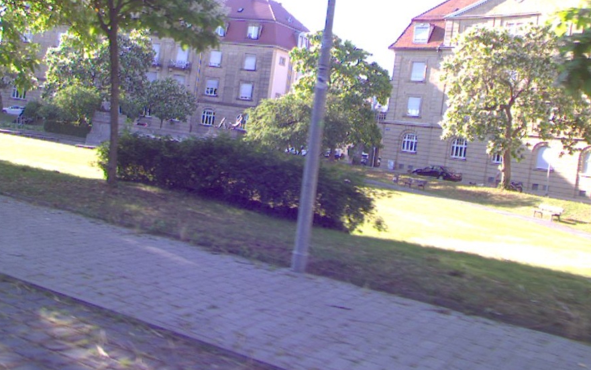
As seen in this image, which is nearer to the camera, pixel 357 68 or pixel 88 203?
pixel 88 203

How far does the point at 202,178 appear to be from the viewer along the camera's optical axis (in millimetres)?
11784

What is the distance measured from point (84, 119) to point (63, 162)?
48488mm

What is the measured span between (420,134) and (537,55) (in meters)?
32.0

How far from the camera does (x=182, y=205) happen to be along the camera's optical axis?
33.1 ft

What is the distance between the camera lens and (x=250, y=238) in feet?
27.2

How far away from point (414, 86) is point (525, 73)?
3486 cm

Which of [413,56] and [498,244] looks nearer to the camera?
[498,244]

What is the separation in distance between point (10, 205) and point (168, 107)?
65.7 metres

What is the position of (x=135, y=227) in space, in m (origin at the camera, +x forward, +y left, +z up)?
(8.68, 2.10, -0.54)

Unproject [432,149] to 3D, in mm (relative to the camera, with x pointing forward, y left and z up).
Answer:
(75708, -15572, 3978)

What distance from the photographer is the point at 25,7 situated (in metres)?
19.5

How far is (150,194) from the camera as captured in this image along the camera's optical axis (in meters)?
10.8

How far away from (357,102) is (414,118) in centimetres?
1960

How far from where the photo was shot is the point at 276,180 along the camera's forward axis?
10.9 meters

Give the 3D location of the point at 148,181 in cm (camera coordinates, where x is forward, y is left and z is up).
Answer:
(1290, 287, 6)

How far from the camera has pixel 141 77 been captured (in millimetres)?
78453

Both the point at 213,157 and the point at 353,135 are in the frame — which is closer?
the point at 213,157

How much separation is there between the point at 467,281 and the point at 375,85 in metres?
54.9

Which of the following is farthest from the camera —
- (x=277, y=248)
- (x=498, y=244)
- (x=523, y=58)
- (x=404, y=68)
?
(x=404, y=68)

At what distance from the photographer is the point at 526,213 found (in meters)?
39.3

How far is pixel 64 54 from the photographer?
77.9 metres

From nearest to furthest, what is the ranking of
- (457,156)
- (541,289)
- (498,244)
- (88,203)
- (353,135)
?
1. (541,289)
2. (88,203)
3. (498,244)
4. (353,135)
5. (457,156)
